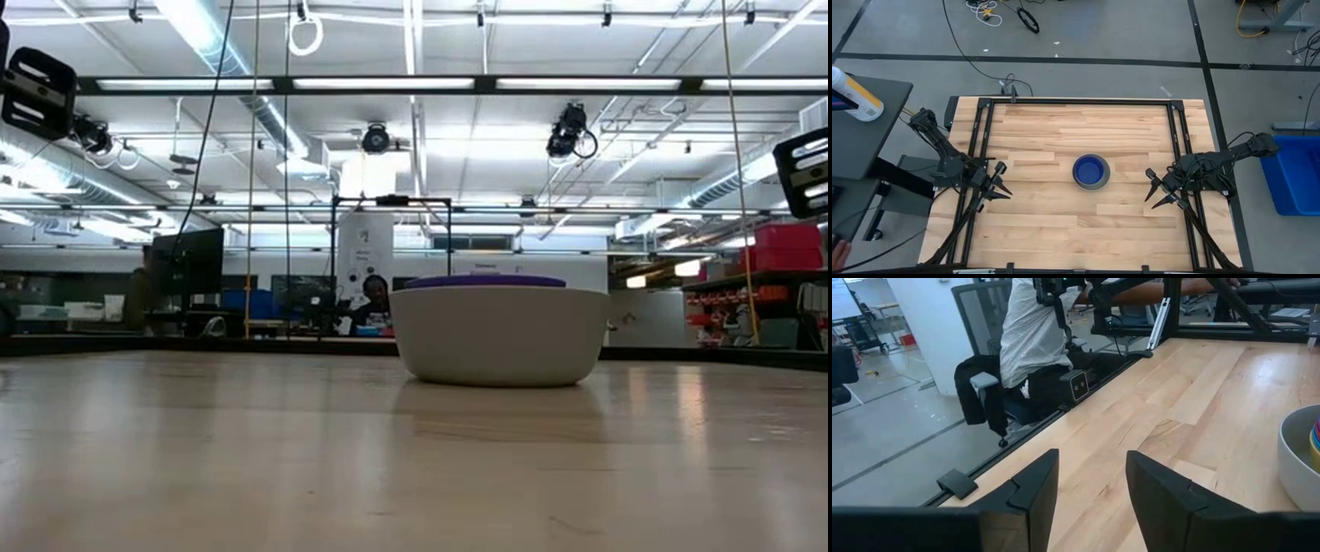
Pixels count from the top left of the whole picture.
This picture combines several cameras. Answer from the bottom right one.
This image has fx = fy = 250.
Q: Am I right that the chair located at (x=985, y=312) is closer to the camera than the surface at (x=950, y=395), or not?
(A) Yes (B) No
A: A
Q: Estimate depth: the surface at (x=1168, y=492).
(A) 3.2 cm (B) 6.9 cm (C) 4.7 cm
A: B
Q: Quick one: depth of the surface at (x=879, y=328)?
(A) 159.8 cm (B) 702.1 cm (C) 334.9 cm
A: C
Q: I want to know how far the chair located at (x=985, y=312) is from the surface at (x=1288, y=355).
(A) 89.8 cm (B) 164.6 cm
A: A
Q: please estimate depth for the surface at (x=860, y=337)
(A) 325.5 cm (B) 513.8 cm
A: A
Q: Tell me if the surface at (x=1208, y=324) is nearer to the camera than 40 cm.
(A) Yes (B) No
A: B
